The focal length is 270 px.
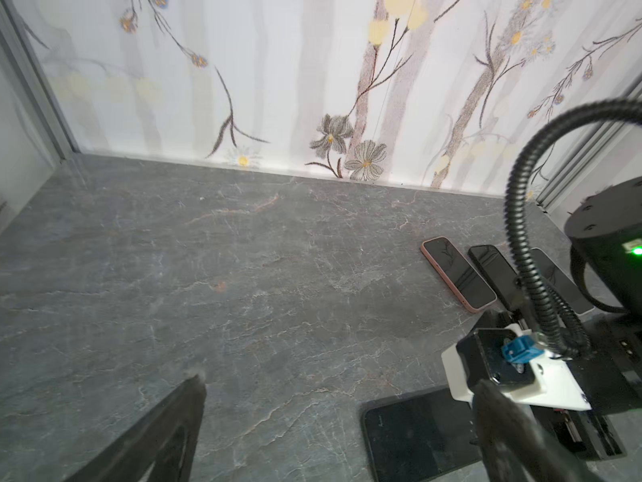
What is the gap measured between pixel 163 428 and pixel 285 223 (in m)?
0.425

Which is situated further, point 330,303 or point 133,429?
point 330,303

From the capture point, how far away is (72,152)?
20.93 inches

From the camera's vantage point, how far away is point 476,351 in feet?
0.545

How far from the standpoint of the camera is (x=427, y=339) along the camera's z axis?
15.69 inches

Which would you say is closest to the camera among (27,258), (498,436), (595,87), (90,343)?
(498,436)

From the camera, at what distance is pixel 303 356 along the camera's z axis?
0.350 metres

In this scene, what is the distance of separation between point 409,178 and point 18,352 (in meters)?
0.724

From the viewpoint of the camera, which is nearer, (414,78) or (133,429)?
(133,429)

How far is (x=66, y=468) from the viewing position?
25.4cm

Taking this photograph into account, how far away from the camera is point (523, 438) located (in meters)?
0.061

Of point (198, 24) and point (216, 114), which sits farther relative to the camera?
point (216, 114)

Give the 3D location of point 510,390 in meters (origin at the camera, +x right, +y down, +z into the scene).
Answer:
(0.117, 0.086, 0.160)

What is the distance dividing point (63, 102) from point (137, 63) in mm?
148

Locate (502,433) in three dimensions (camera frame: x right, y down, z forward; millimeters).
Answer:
(48, 48, 69)

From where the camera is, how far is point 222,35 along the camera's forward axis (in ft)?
1.493

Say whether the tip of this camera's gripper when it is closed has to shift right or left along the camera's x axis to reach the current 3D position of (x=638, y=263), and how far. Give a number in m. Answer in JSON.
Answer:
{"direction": "right", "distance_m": 0.167}

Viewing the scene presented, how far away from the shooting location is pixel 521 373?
0.163 m

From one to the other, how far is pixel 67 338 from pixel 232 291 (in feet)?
0.578

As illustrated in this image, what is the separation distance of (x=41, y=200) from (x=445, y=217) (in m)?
0.735

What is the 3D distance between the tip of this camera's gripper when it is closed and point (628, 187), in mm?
208

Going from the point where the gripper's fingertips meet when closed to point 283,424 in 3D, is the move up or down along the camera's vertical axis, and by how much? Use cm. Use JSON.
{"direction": "down", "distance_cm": 13.7}

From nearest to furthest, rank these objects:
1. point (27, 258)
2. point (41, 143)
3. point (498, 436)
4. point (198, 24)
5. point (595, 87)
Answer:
point (498, 436)
point (27, 258)
point (198, 24)
point (41, 143)
point (595, 87)

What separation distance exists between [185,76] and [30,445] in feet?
1.634

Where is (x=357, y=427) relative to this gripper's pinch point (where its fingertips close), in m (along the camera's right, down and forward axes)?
(0.037, 0.152, 0.216)

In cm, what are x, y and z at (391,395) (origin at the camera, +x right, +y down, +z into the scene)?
(9.1, 18.4, 34.0)

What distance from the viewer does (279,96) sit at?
1.739 ft
